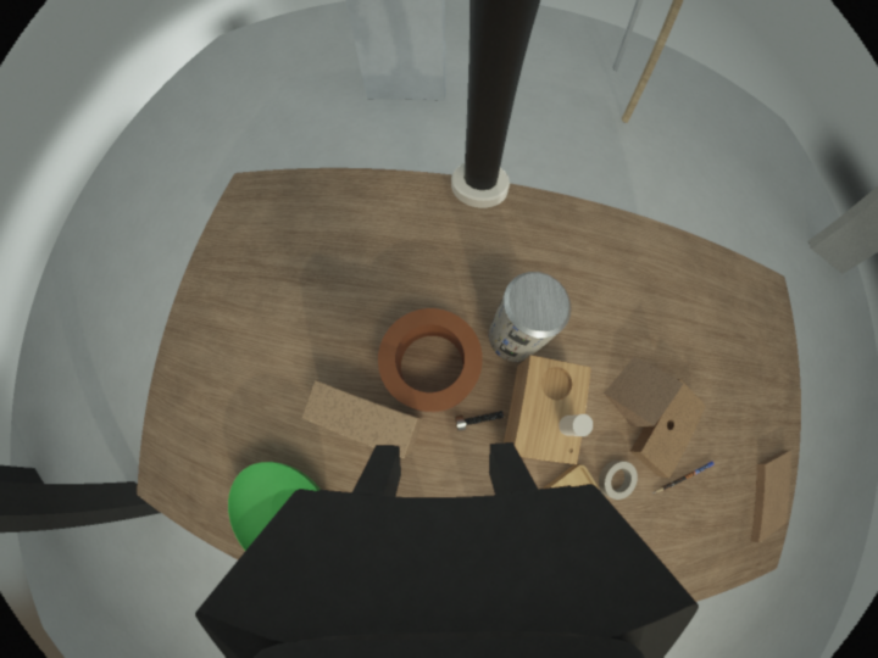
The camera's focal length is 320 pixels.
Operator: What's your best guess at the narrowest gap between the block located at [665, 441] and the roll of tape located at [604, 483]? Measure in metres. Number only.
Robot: 0.017
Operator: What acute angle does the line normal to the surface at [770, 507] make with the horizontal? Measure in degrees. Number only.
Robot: 89
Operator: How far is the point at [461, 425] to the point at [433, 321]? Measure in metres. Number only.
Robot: 0.123
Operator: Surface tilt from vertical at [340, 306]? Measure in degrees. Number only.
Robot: 90
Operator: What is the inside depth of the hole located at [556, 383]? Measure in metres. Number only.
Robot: 0.010
